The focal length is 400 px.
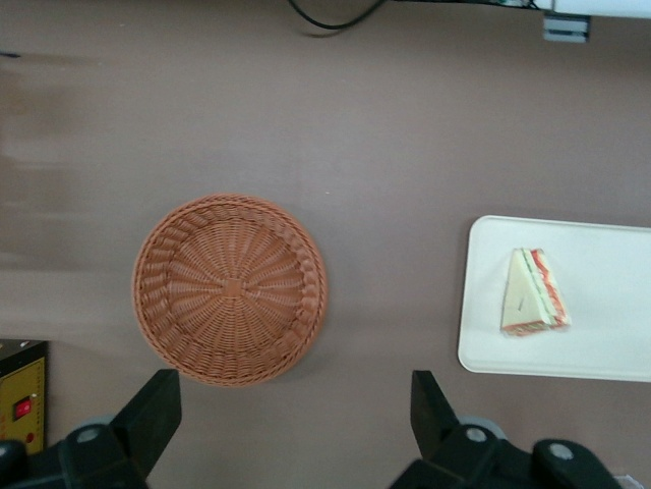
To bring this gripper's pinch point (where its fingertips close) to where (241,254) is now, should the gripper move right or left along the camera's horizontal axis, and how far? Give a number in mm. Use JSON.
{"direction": "left", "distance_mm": 127}

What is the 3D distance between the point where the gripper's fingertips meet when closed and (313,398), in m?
0.540

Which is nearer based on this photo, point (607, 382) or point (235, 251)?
point (235, 251)

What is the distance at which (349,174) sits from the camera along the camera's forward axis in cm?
64.8

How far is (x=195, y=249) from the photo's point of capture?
0.631 m

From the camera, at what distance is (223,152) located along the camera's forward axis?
2.086 ft

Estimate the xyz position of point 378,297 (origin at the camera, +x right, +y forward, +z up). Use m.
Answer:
(0.085, 0.662, -0.080)

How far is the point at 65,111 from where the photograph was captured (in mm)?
621

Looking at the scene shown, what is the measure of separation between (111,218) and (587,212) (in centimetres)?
79.4

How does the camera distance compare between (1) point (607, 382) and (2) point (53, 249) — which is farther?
(1) point (607, 382)

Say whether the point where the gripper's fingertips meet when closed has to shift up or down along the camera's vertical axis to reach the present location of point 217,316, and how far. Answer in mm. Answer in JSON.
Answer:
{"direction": "down", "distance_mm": 55}

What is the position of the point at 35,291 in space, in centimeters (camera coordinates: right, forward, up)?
(-47.4, 63.4, -6.8)

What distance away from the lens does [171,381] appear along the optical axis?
5.56 inches

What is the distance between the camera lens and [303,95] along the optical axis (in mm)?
637

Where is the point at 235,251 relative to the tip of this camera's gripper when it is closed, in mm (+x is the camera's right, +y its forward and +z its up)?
(-137, 470, 50)

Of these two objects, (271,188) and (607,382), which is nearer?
(271,188)

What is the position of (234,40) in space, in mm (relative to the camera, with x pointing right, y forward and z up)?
(-150, 628, 335)

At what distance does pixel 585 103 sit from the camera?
0.660 metres

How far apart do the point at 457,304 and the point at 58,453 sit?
0.639m

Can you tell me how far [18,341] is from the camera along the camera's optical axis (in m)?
0.620

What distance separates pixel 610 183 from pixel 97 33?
878mm

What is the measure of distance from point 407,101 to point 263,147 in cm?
24.7

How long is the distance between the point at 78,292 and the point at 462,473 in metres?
0.702

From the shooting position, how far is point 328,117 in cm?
64.1

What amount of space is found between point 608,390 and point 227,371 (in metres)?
0.658
